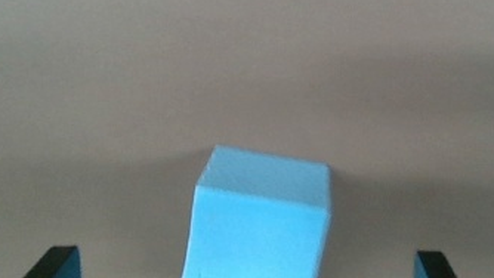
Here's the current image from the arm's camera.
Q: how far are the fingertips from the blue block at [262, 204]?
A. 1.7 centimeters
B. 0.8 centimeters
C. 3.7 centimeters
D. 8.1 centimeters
D
